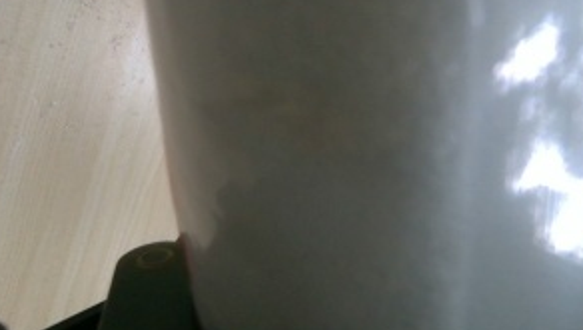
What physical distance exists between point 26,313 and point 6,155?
0.297 ft

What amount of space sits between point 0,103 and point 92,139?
0.188ft

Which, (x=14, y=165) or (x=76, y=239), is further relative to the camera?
(x=76, y=239)

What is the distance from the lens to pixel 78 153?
0.223 meters

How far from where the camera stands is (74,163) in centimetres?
22.2

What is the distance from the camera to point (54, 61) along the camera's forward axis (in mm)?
189

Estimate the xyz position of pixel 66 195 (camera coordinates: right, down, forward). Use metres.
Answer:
(-0.110, 0.015, 0.225)

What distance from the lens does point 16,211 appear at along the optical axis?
19.9 cm

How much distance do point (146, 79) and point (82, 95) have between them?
4.9 centimetres

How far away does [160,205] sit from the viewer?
32.2cm

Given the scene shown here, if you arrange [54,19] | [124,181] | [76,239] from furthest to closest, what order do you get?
[124,181] > [76,239] > [54,19]

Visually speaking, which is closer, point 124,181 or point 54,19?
point 54,19

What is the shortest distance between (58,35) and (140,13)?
54 mm

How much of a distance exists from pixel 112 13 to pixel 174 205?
151 mm

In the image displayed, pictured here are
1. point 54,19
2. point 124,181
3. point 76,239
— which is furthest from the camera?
point 124,181

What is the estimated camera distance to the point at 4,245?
0.199 meters

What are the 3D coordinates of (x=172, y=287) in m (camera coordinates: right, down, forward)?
(-0.019, 0.020, 0.073)

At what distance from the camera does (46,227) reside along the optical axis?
22.0 cm

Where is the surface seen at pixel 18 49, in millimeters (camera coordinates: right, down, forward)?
(-102, -44, 172)

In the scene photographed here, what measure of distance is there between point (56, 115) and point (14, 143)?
0.022 meters

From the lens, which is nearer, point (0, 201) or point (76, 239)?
point (0, 201)

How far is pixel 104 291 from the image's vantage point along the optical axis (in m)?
0.290

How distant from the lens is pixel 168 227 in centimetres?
34.5
